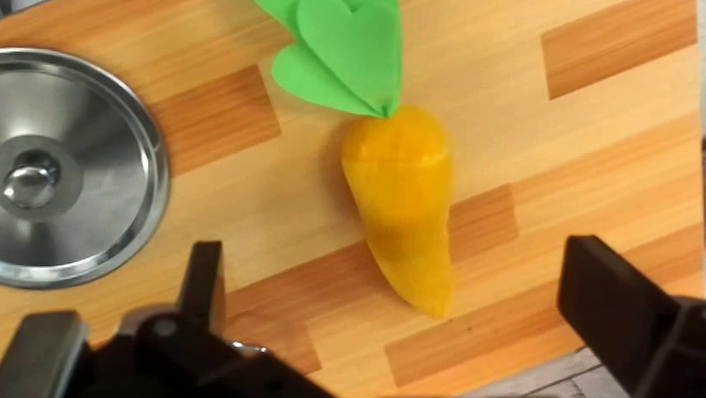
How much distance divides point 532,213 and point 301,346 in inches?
4.86

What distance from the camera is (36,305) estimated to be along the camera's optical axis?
0.831 ft

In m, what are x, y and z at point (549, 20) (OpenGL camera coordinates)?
(0.077, 0.071, -0.256)

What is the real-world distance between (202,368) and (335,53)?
0.13 meters

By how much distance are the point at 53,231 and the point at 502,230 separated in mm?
194

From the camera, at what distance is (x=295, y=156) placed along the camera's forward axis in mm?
253

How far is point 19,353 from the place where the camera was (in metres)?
0.10

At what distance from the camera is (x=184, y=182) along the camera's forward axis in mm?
246

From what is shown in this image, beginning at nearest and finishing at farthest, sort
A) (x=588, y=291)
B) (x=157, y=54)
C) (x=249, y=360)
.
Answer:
1. (x=249, y=360)
2. (x=588, y=291)
3. (x=157, y=54)

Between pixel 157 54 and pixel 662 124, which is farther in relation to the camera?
pixel 662 124

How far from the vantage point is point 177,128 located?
0.24m

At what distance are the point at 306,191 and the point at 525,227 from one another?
0.10m

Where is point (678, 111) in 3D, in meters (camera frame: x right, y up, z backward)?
(0.141, 0.038, -0.287)

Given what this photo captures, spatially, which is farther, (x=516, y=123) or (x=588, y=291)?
(x=516, y=123)

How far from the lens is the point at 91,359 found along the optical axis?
0.11 m

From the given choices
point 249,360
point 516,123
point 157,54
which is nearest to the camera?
point 249,360

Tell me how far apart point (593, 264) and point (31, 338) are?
0.399 ft

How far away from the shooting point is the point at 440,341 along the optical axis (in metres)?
0.32

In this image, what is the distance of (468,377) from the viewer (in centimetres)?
32.9

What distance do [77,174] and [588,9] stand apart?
0.21 m

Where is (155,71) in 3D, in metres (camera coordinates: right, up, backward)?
(-0.073, 0.047, -0.225)

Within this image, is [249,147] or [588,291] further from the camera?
[249,147]

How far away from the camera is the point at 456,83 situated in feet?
0.84
